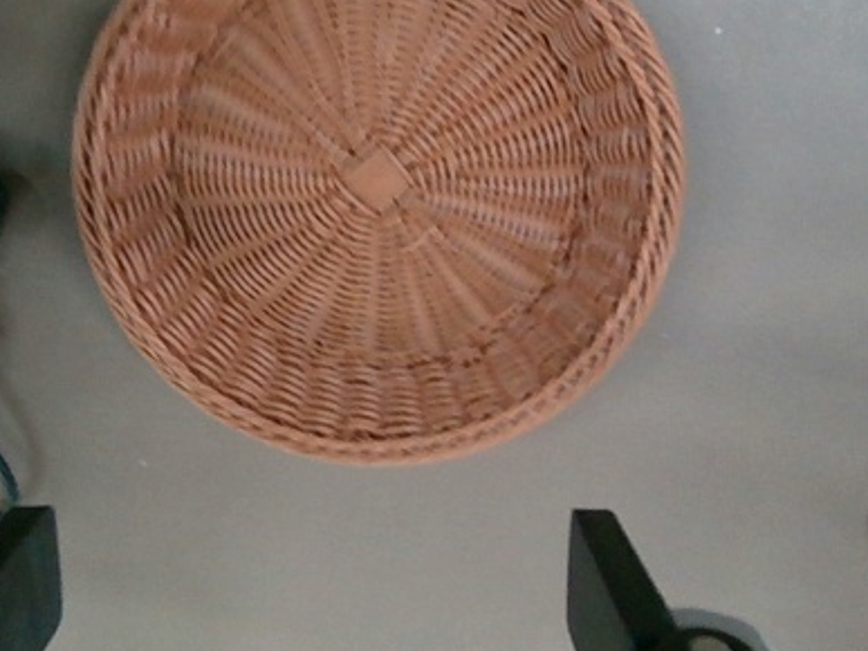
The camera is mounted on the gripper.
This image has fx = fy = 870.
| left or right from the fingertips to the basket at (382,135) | right |
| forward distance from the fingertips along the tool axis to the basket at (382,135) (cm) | 30 |
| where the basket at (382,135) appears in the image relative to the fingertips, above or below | above |
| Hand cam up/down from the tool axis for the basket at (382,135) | up |
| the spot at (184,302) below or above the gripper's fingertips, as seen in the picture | above |
